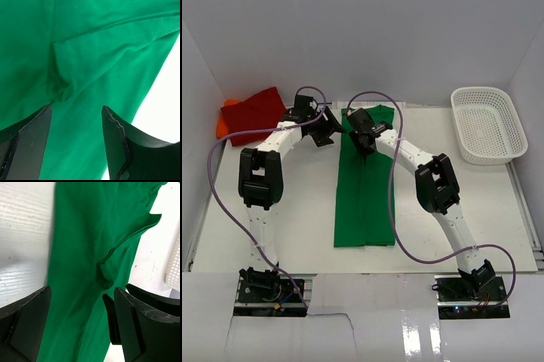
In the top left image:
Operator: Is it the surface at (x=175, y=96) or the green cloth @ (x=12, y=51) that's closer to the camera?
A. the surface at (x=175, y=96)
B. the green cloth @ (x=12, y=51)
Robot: B.
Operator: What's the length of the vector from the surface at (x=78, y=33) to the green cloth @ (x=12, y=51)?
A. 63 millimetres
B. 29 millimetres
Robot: A.
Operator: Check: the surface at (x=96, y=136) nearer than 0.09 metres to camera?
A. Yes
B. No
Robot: B.
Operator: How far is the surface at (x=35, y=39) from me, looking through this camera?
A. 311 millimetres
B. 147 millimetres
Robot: B.
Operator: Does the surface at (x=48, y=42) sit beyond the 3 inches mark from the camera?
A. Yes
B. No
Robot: A.
